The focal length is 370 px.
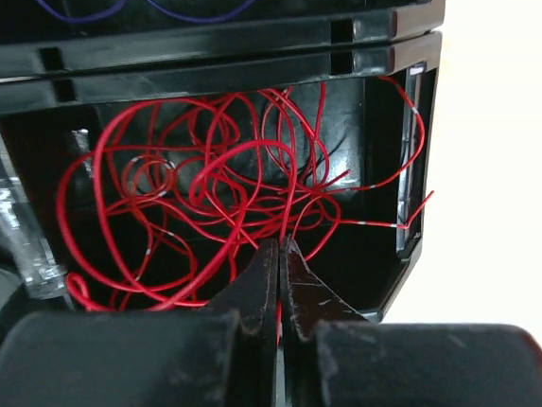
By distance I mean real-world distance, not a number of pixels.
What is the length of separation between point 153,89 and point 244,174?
99mm

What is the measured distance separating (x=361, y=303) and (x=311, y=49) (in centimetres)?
11.5

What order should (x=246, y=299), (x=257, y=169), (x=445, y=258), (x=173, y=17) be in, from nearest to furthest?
1. (x=246, y=299)
2. (x=173, y=17)
3. (x=257, y=169)
4. (x=445, y=258)

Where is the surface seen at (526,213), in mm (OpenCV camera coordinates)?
(170, 7, 241)

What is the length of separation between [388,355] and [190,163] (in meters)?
0.188

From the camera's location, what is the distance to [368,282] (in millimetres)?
183

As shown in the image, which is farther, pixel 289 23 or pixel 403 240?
pixel 403 240

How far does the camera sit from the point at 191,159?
0.643 ft

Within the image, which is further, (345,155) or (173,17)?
(345,155)

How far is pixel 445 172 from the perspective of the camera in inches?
8.82

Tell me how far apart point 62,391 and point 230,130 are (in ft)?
0.589

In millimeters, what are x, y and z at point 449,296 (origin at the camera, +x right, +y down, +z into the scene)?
(132, 69, 270)

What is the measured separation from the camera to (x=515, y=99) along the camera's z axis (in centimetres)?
20.6

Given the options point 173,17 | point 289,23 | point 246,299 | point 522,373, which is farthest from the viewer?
point 173,17

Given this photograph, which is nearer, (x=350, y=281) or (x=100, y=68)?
(x=100, y=68)

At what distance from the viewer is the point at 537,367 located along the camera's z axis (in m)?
0.030

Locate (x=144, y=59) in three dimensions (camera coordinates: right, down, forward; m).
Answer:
(-0.039, -0.045, 0.114)

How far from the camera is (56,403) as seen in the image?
0.030 meters

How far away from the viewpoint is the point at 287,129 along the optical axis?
0.201 meters

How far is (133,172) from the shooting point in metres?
0.208

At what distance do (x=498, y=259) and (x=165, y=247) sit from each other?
22.8cm

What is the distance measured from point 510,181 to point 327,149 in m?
0.122

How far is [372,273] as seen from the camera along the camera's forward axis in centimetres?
18.7
